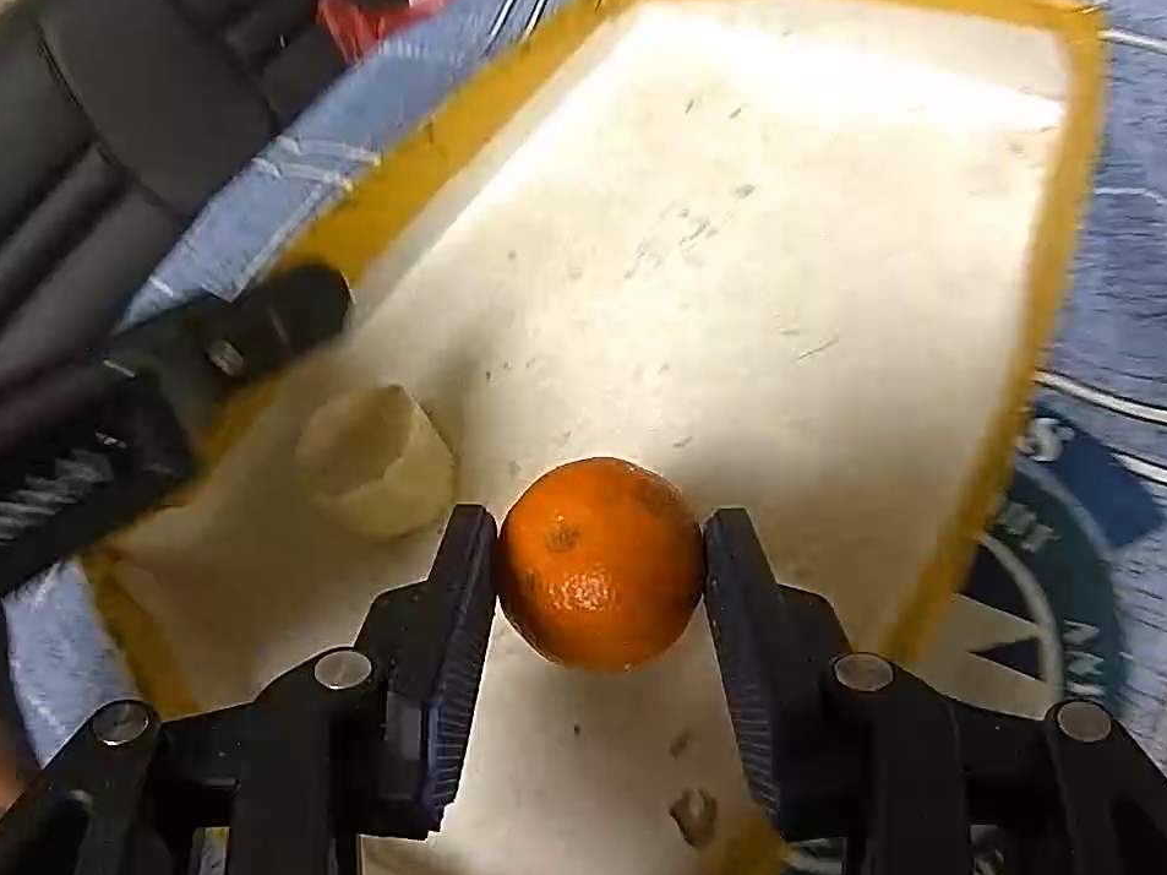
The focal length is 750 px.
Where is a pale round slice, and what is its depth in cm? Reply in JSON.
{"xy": [375, 461], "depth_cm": 17.3}
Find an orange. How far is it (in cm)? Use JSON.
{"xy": [600, 560], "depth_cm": 10.8}
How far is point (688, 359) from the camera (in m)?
0.199
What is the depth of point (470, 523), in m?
0.112
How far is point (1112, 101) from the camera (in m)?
0.202
